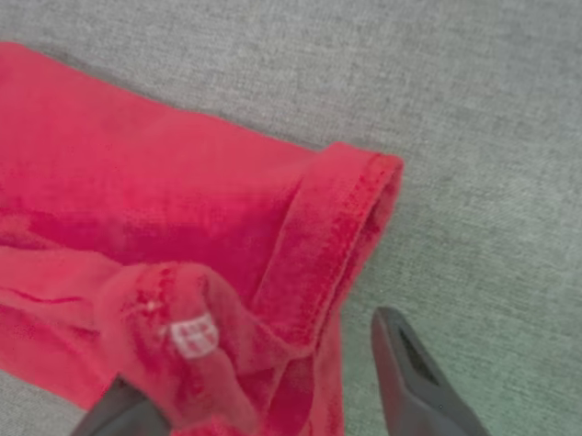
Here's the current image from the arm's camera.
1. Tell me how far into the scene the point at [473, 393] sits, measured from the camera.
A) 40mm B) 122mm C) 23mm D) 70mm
B)
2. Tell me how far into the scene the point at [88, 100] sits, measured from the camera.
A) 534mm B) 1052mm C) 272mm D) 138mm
D)
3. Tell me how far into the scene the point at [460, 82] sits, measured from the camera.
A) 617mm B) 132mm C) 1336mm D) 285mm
B)
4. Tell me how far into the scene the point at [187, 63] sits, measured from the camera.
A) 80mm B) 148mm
B)
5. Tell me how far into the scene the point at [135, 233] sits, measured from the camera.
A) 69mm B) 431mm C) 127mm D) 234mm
C)
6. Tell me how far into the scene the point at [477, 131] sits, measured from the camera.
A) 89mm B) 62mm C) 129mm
C)
